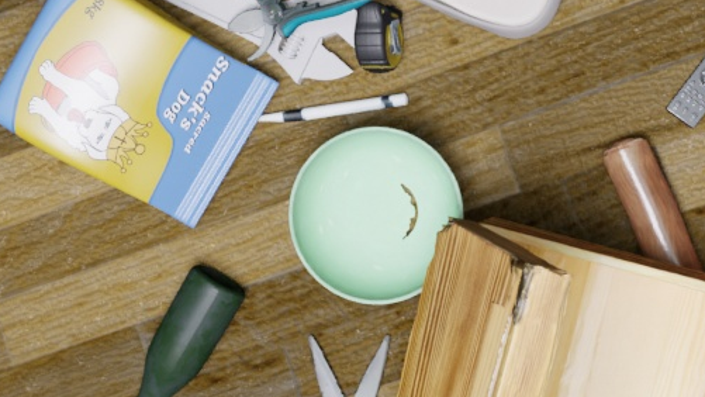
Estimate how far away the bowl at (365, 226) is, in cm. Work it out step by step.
Endpoints: (377, 126), (377, 306)
Physical size ≈ 15.7 cm
Apparent size = 306 - 126 = 180 px
Focal length ≈ 1290 px
Depth = focal length * physical size / apparent size = 1290 * 15.7 / 180 = 112.5 cm
